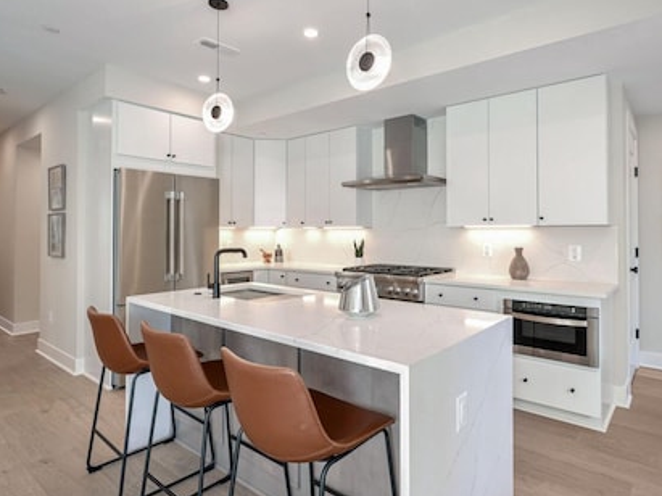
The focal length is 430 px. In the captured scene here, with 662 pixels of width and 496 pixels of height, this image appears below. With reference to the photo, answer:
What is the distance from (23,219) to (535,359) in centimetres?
620

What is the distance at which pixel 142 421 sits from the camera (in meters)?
2.79

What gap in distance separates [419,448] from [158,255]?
11.3 ft

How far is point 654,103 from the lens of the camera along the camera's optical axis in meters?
3.61

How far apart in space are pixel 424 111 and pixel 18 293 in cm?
558

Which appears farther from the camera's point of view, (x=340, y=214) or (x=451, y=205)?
(x=340, y=214)

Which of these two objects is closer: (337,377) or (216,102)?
(337,377)

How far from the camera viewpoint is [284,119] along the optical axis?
4.42 m

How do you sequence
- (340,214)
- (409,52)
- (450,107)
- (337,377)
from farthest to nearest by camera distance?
(340,214)
(450,107)
(409,52)
(337,377)

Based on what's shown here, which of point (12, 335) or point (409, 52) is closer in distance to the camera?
point (409, 52)

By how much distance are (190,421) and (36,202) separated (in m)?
4.52

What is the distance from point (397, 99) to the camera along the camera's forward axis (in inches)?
144

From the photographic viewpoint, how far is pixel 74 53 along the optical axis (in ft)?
11.6

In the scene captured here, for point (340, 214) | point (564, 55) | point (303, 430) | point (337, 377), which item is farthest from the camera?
point (340, 214)

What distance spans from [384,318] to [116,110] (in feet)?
10.7

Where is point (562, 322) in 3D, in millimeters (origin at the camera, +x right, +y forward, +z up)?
(1622, 2953, -515)

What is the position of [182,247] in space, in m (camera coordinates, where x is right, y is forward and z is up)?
(-1.43, 4.34, 0.02)

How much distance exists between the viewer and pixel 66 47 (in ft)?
11.2

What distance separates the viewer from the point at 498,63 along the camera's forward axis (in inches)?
110

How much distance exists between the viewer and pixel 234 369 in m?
1.49

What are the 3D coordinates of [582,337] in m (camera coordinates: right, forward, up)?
(1.72, 2.89, -0.60)

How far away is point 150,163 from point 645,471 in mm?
4426

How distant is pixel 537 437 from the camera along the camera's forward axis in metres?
2.85
